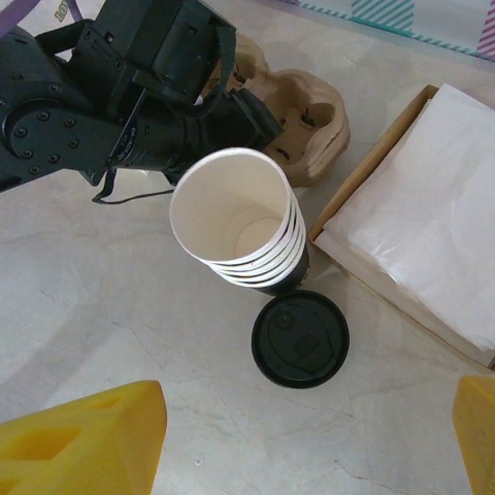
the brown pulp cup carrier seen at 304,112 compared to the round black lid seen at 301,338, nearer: the round black lid
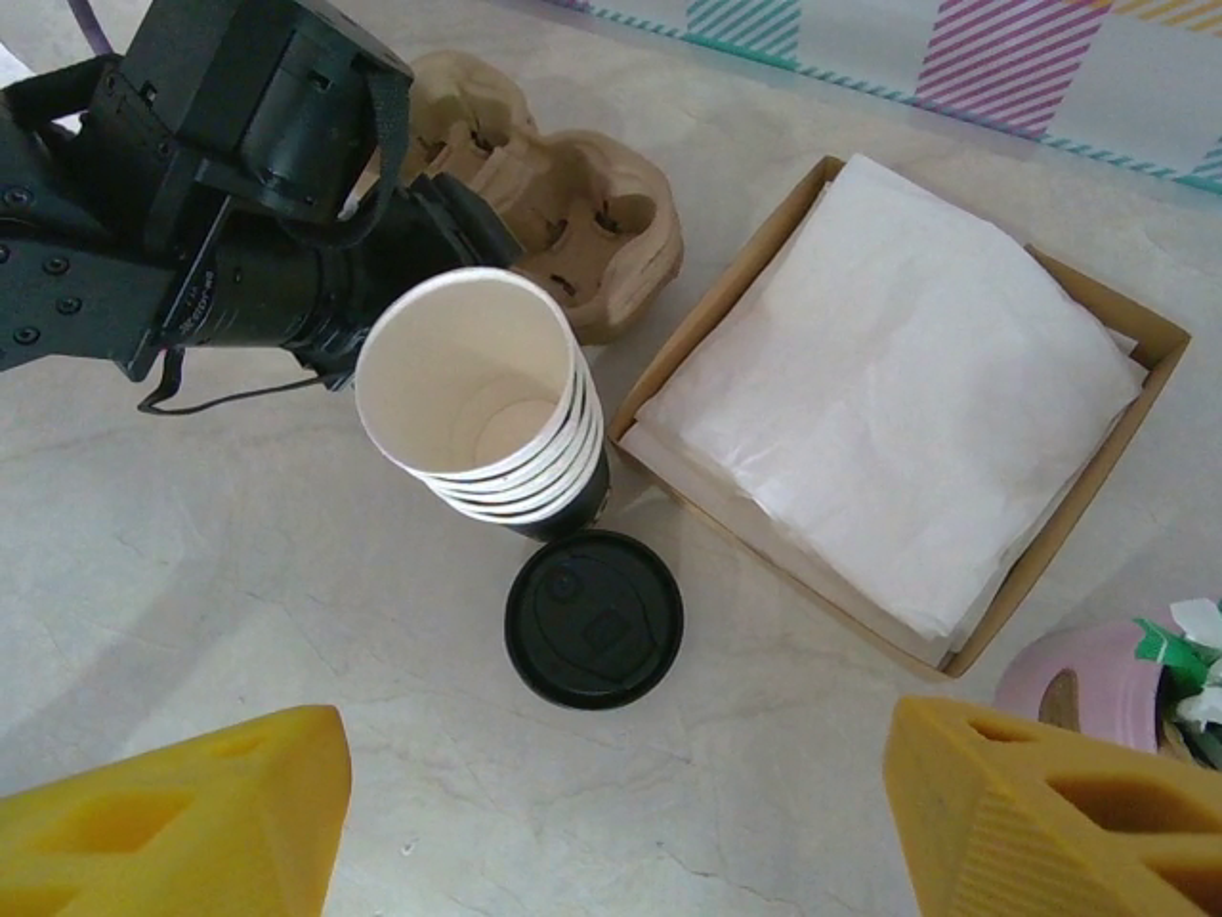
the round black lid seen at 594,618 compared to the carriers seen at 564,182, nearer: the round black lid
